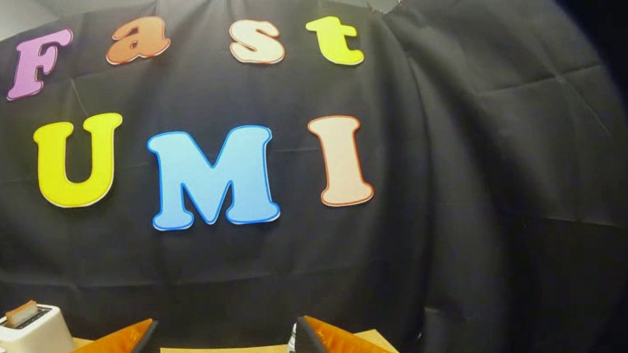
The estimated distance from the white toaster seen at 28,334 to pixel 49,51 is 100.5cm.
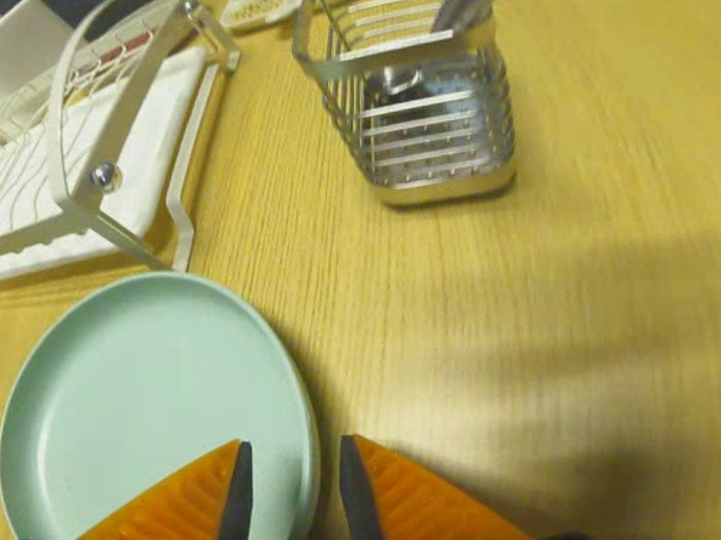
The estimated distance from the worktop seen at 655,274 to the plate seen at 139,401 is 24.0cm.
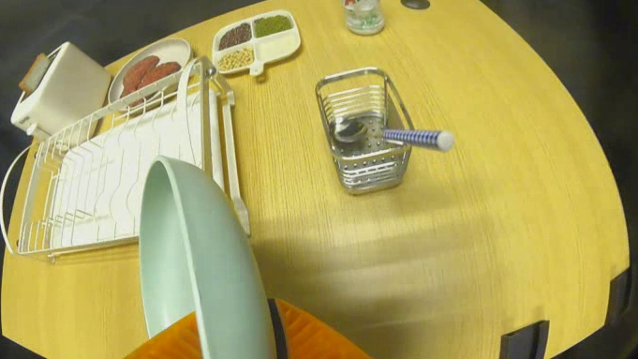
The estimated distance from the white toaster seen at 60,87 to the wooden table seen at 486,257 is 69.9cm.
